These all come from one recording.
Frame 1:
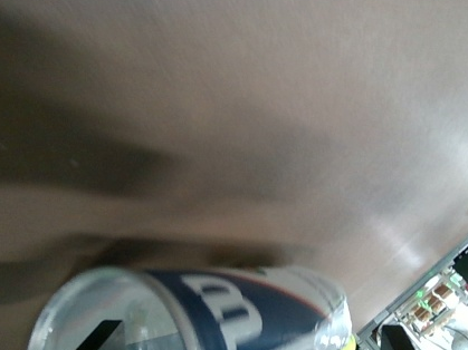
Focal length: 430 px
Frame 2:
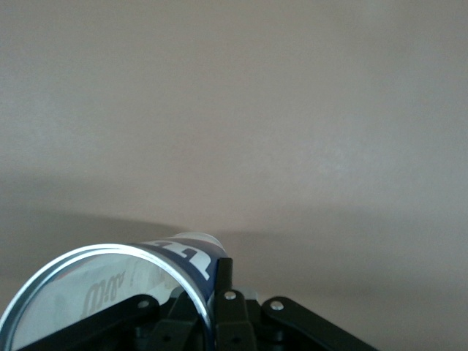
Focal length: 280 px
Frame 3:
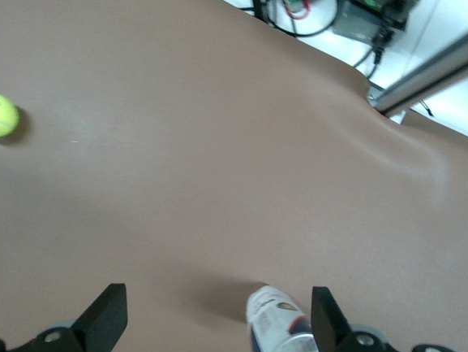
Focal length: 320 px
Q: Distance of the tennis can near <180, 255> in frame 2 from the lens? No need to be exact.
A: 0.14m
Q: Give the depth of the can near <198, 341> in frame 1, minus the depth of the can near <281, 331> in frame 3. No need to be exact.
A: -0.20m
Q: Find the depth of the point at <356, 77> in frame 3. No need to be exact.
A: 0.58m
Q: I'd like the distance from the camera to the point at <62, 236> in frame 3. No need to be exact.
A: 0.51m
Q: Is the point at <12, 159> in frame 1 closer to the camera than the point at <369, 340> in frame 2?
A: yes
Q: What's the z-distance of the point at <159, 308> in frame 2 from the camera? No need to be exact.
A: 0.12m
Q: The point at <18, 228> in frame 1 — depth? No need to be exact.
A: 0.13m
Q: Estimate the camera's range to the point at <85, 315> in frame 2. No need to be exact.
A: 0.17m
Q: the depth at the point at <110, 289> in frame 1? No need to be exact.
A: 0.17m
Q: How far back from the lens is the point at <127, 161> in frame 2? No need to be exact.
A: 0.33m
